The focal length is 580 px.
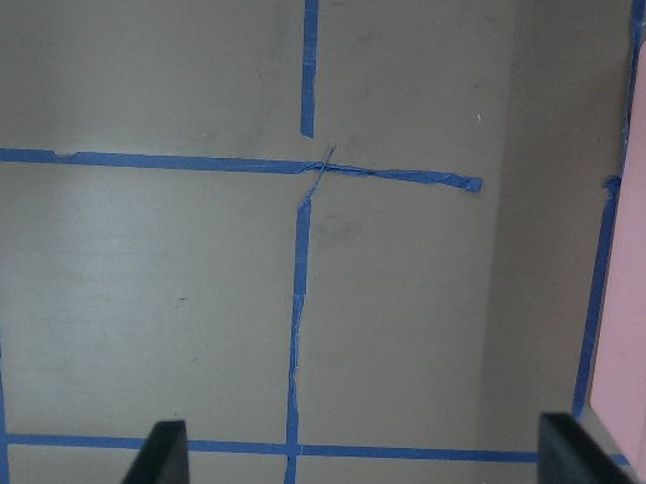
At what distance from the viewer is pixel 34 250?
44.4cm

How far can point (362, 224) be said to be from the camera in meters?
0.444

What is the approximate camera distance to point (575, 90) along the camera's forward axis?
0.423 m

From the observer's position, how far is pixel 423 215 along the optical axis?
17.47 inches

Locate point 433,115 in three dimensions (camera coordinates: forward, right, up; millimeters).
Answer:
(426, 82, 94)

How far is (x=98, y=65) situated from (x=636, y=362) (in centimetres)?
43.4

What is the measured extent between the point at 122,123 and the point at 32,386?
0.751ft

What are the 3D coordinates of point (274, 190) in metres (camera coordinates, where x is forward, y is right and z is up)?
(0.437, -0.037, 0.039)

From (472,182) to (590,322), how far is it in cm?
15.2

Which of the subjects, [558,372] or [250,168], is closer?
[250,168]

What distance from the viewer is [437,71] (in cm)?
41.8

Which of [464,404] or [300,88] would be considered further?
[464,404]

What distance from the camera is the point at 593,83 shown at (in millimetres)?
423

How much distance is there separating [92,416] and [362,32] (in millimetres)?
372

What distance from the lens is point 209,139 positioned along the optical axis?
42.7 centimetres

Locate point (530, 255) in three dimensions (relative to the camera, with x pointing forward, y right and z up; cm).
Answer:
(45.3, 16.2, -1.1)

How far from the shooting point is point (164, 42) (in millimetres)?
409

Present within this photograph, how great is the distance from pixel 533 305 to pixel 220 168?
267 millimetres

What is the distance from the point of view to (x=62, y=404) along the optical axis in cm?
47.6

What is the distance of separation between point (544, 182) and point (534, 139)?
33 millimetres

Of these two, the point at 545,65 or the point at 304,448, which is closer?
the point at 545,65
